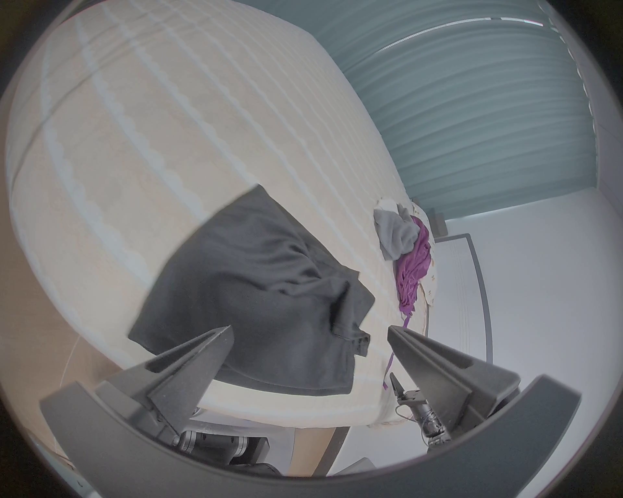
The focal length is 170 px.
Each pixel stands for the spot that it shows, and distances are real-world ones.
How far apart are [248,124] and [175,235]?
0.186 metres

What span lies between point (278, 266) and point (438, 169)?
1.765 m

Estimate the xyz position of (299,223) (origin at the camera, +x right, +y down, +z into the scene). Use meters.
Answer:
(-0.016, -0.035, 0.233)

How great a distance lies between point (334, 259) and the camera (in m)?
0.280

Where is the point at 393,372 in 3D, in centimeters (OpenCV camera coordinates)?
(27.6, 41.3, 45.0)

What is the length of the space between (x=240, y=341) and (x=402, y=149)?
1.737 m

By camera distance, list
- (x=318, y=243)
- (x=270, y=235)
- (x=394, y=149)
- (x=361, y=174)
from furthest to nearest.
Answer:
1. (x=394, y=149)
2. (x=361, y=174)
3. (x=318, y=243)
4. (x=270, y=235)

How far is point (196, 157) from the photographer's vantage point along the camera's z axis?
146 mm

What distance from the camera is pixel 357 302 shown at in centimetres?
30.0

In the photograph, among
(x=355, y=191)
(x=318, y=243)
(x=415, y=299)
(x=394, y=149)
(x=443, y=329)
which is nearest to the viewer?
(x=318, y=243)

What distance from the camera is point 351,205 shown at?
15.21 inches

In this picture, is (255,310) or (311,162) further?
(311,162)

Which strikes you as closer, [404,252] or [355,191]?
[355,191]

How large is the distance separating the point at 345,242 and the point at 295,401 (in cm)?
28.3

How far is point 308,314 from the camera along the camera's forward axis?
0.206 metres

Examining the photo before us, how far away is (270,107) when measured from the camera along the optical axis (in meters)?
0.238

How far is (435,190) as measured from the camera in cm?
139.2

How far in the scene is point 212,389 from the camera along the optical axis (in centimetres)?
11.7

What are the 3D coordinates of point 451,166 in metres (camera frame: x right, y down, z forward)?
(1.263, -0.748, 1.140)

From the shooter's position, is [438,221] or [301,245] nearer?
[301,245]

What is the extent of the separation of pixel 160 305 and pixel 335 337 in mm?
226

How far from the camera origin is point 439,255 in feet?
4.157

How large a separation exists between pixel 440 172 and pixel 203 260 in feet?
6.065
